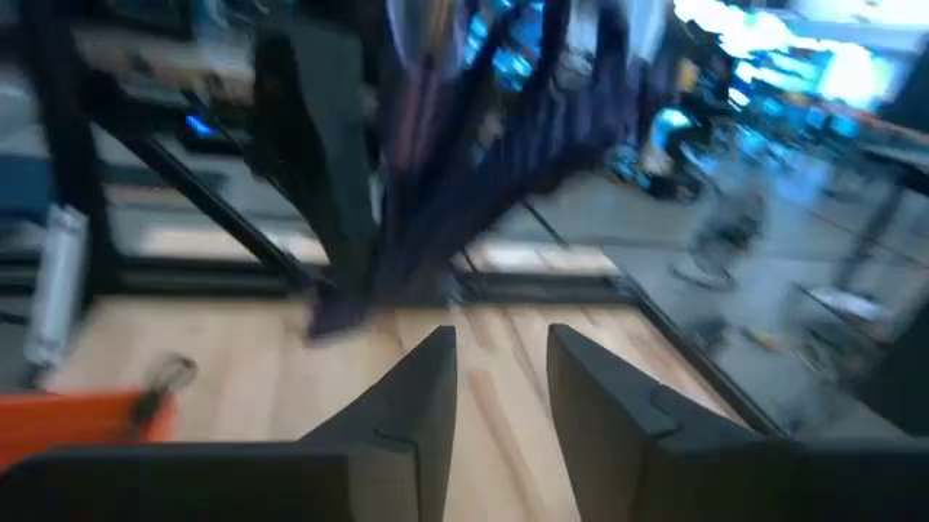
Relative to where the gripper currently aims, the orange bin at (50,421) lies 30.2 centimetres to the left and 16.5 centimetres down.
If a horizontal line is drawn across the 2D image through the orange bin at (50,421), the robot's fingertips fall above it.
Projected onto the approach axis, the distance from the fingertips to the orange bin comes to 17.5 centimetres.
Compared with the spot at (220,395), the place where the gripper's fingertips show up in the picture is higher.
